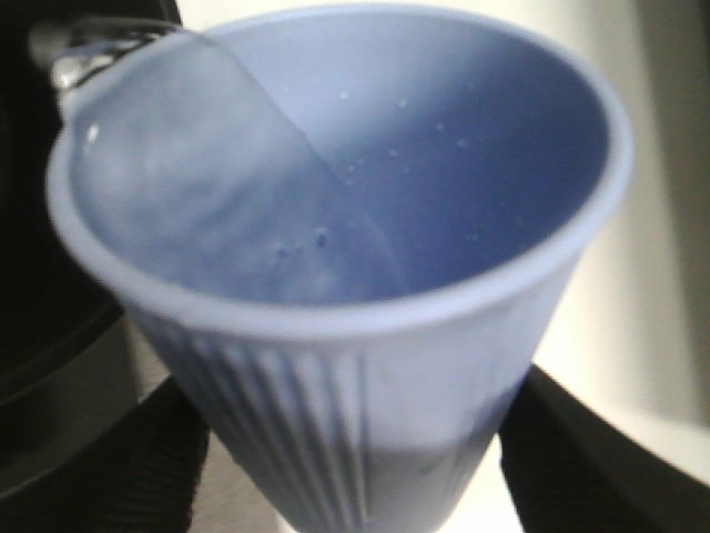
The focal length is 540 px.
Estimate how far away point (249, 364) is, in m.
0.063
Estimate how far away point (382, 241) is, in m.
0.137
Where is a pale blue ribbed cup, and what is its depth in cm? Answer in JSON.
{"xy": [332, 376], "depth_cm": 6.2}
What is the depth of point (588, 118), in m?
0.081
